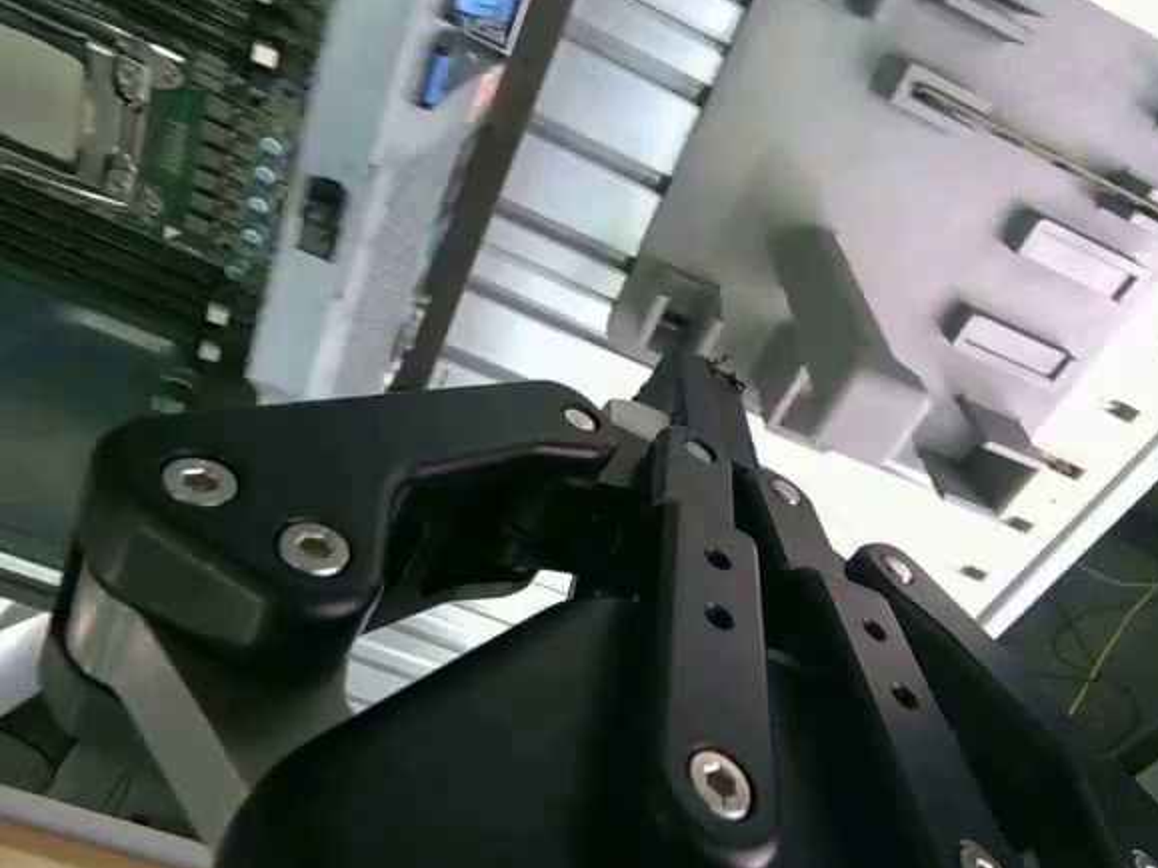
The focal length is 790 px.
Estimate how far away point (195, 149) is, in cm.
32.2
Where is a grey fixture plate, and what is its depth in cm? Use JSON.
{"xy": [797, 143], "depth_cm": 32.1}
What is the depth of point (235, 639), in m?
0.067
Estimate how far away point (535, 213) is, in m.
0.347
